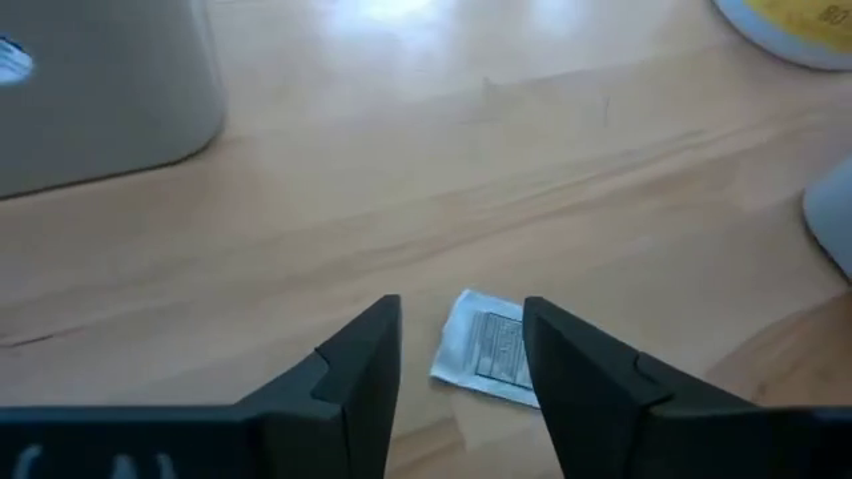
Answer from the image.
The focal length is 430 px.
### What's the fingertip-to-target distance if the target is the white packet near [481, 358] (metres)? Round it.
About 0.04 m from the white packet near [481, 358].

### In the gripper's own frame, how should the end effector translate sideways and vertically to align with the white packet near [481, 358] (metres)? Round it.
Move the gripper 0.01 m to the right and 0.03 m down.

